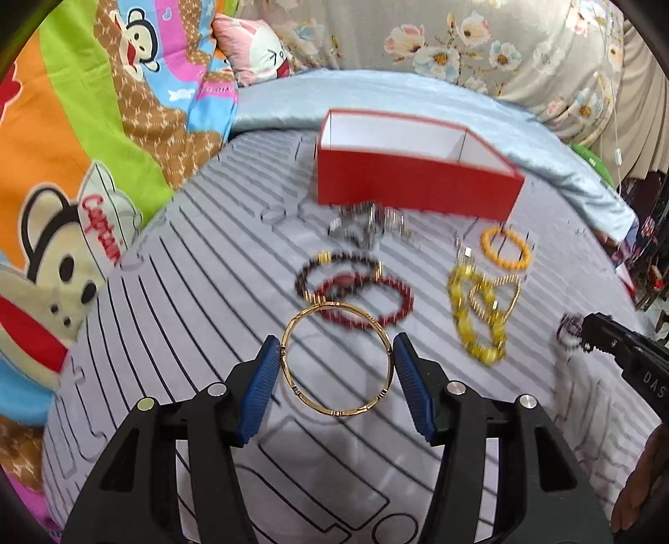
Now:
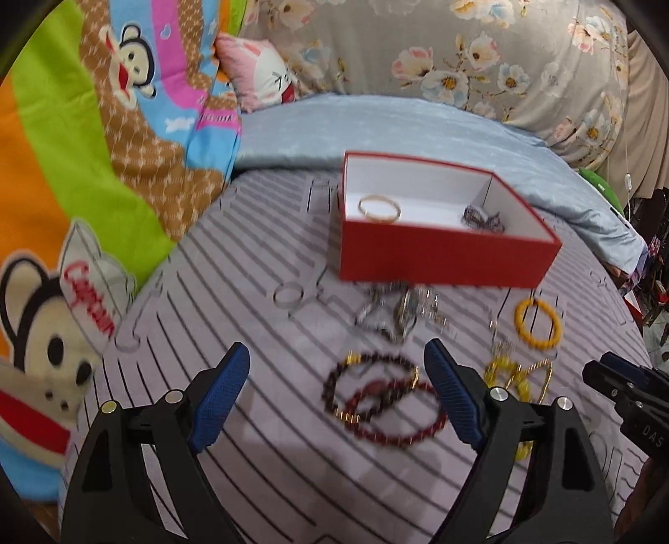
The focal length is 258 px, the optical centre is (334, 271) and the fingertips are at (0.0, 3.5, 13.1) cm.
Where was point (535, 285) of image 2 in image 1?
[504, 218]
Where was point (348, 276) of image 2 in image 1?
[324, 200]
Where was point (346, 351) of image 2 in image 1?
[318, 251]
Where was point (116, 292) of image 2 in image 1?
[124, 224]
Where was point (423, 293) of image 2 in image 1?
[390, 212]
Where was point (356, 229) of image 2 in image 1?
[330, 155]
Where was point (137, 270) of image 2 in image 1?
[143, 208]
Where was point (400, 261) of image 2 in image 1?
[371, 187]
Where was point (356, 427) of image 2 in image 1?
[323, 309]
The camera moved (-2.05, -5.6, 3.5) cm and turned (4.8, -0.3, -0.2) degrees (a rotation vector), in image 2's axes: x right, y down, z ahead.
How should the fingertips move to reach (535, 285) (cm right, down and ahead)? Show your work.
Match in image 1: (504, 218)
Lens distortion: too large to triangulate
Estimated depth ≈ 22.2 cm
Right of the camera ≈ 22.4 cm
Down from the camera ≈ 1.5 cm
From the fingertips = (right, down, depth) - fingertips = (22.4, 1.5, 22.2) - (0.0, 3.5, 13.1) = (22.4, -2.0, 9.1) cm
Between the fingers? no
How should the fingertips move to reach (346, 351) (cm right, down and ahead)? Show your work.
Match in image 1: (318, 251)
Lens distortion: small
With the camera's turn undone = (318, 251) rotated by (-4.8, 0.3, 0.2) degrees = (319, 273)
Disparity in y = 273 - 351 = -78 px
Pixels from centre = 273 - 271 = 2 px
Depth = (focal length · move down - pixels from centre · move ahead) / disparity = (258 · (-5.6) - 2 · 3.5) / (-78) = (-1444.8 - 7) / (-78) = -1451.8 / (-78) = 18.6 cm
Right of the camera = (x - centre x) · depth / focal length = (346 - 334) · 18.6 / 258 = 0.9 cm
Down from the camera = (y - centre y) · depth / focal length = (351 - 271) · 18.6 / 258 = 5.8 cm
From the fingertips = (right, down, depth) - fingertips = (0.9, 5.8, 18.6) - (0.0, 3.5, 13.1) = (0.9, 2.3, 5.5) cm
Between the fingers? no
